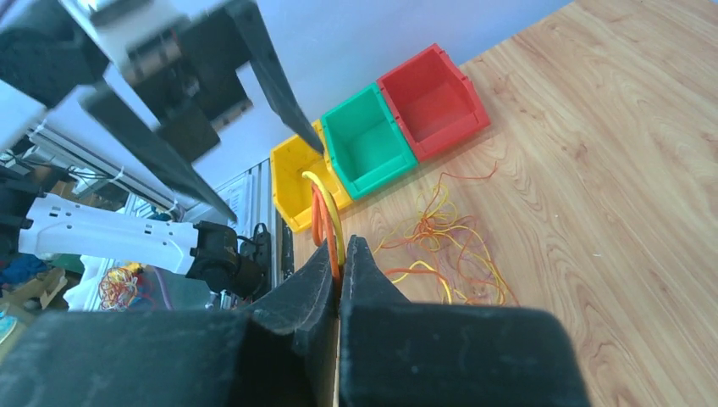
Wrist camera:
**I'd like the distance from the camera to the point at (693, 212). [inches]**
I'd estimate 14.8 in.

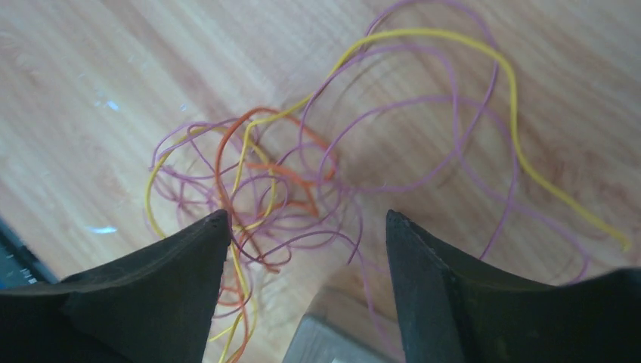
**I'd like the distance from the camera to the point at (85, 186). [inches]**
I'd estimate 9.3 in.

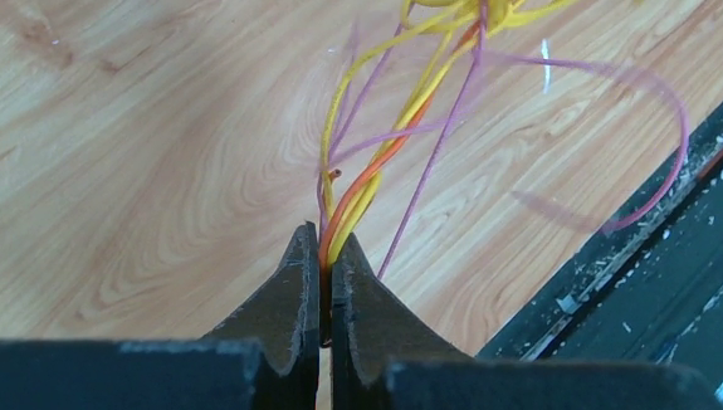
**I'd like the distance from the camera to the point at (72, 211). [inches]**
I'd estimate 10.1 in.

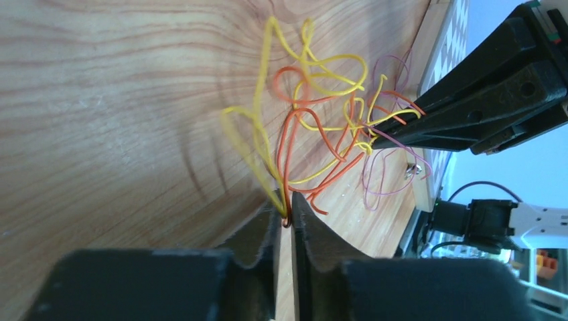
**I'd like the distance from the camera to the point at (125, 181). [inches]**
I'd estimate 3.6 in.

